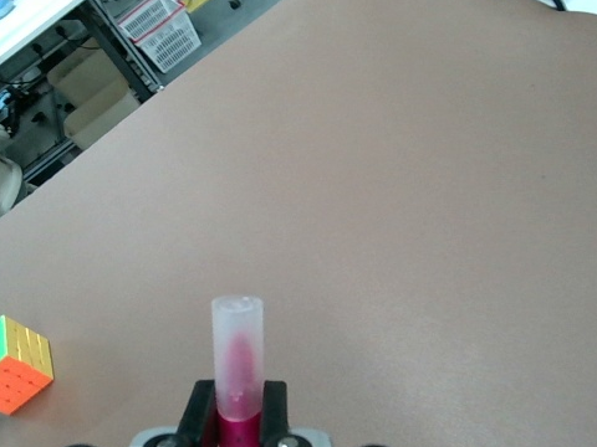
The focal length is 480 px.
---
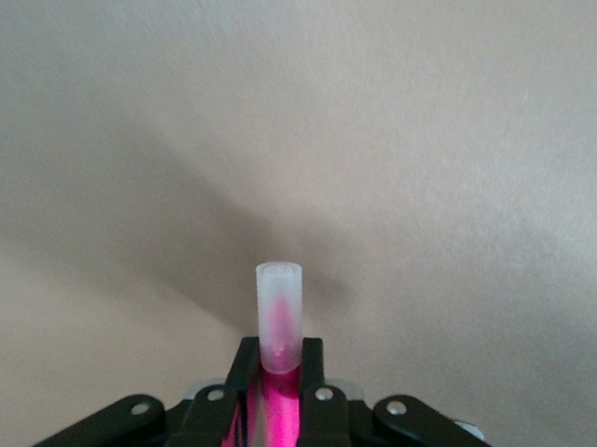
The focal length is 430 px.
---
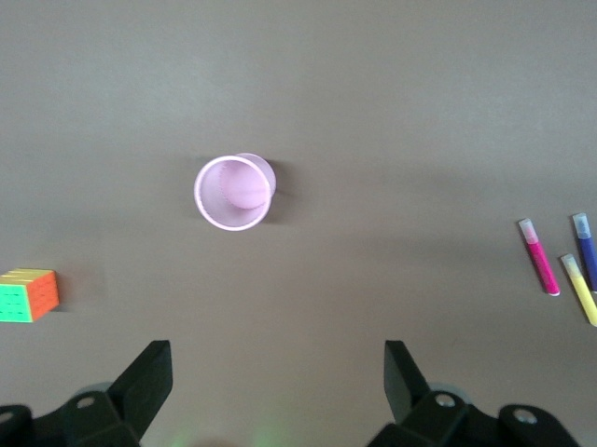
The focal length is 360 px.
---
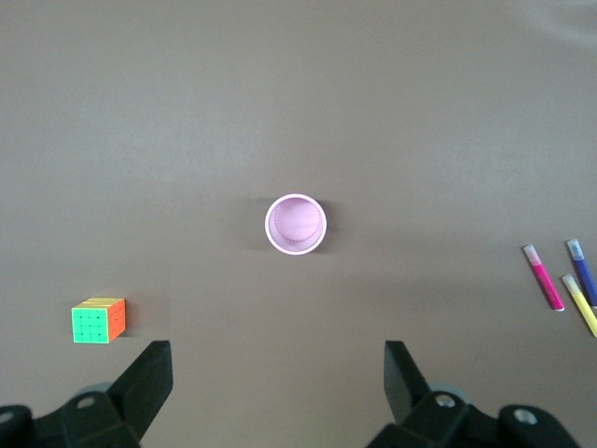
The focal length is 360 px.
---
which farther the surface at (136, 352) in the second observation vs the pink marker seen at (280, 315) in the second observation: the surface at (136, 352) in the second observation
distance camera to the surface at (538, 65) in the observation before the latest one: 18.4 inches
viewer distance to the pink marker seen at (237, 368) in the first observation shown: 5.3 inches
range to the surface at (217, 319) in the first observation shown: 5.4 inches
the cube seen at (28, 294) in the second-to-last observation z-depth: 20.3 inches
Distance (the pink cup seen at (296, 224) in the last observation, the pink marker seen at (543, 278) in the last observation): 17.4 inches
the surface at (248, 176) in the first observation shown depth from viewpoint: 20.9 inches
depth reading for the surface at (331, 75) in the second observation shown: 6.4 inches
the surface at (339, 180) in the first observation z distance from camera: 18.4 inches
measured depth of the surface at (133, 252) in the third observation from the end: 7.4 inches
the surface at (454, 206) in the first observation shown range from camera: 15.4 inches
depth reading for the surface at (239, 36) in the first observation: 29.7 inches
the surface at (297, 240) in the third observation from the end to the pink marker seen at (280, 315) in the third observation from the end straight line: 1.9 inches
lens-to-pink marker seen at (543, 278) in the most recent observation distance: 24.7 inches
